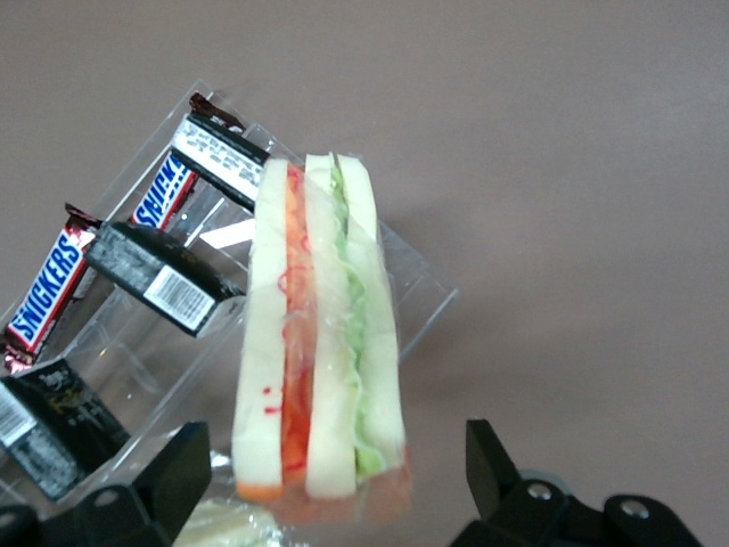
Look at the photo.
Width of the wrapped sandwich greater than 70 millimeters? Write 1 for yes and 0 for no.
0
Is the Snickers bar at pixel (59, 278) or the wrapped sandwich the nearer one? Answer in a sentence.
In this photo, of the Snickers bar at pixel (59, 278) and the wrapped sandwich, the one closer to the camera is the wrapped sandwich.
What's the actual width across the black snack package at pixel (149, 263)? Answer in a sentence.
From the image, the width of the black snack package at pixel (149, 263) is estimated at 40 millimeters.
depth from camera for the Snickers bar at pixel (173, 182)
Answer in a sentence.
The Snickers bar at pixel (173, 182) sits 326 millimeters from the camera.
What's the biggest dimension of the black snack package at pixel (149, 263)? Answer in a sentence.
Tip to tip, the black snack package at pixel (149, 263) measures about 81 millimeters.
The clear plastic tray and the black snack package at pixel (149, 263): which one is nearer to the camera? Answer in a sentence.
Comparing the clear plastic tray with the black snack package at pixel (149, 263), the nearer to the camera is the black snack package.
